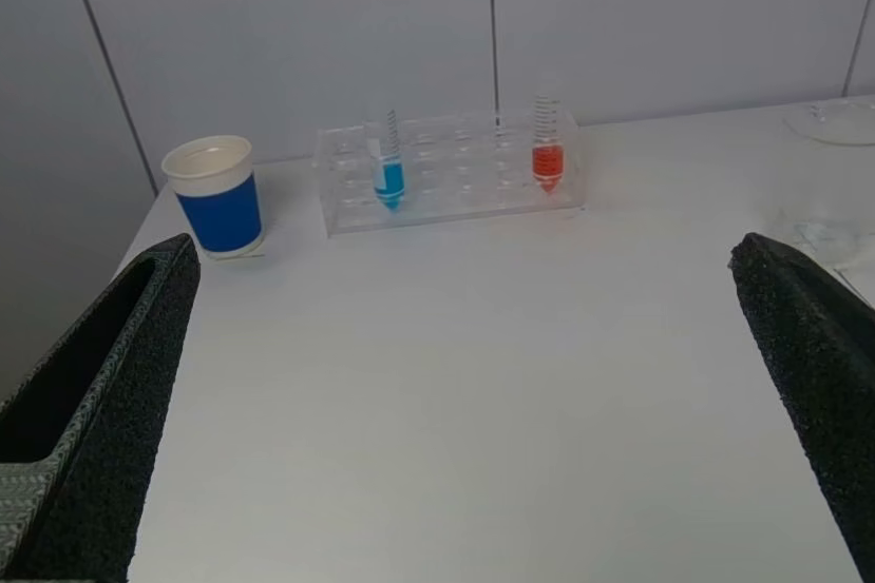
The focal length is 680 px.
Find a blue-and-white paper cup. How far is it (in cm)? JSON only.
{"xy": [207, 164], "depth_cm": 62.7}
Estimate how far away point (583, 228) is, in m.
0.613
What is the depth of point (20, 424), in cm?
7.9
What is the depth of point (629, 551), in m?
0.356
